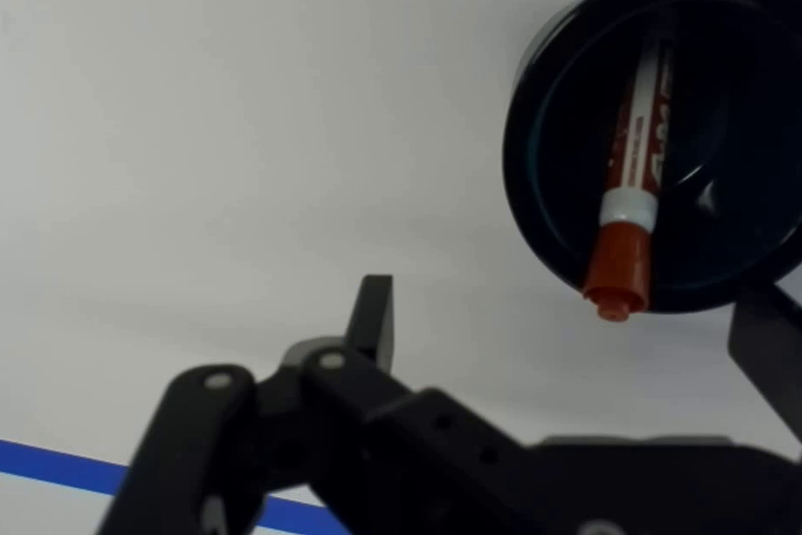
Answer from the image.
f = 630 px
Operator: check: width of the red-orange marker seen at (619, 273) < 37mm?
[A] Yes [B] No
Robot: A
